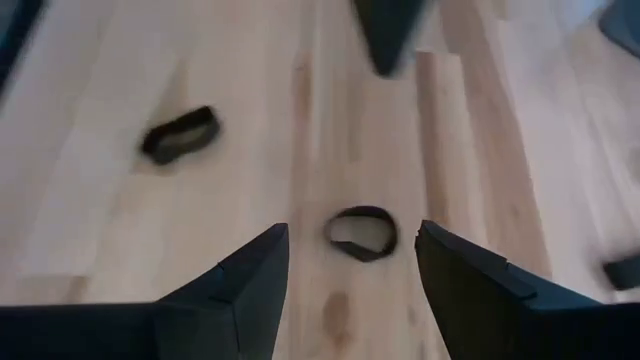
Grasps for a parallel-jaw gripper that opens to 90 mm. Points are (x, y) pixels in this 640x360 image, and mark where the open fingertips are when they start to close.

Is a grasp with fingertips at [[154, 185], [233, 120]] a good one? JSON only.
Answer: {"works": false, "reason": "slips"}

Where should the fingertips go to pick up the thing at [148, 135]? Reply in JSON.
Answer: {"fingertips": [[178, 104], [191, 176]]}

